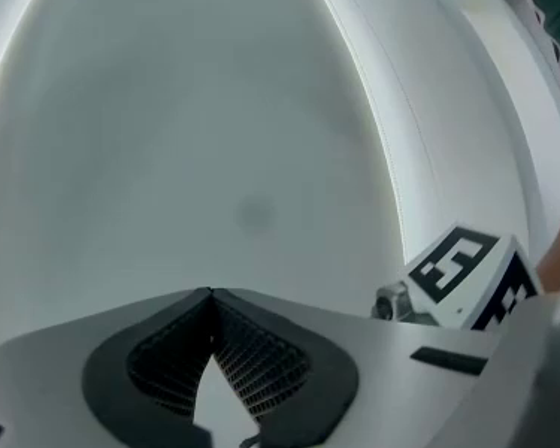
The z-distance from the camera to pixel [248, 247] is 13 inches.
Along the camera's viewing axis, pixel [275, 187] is 13 inches out.
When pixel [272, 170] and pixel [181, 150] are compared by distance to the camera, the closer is pixel [181, 150].
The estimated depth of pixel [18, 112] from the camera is 7 inches.
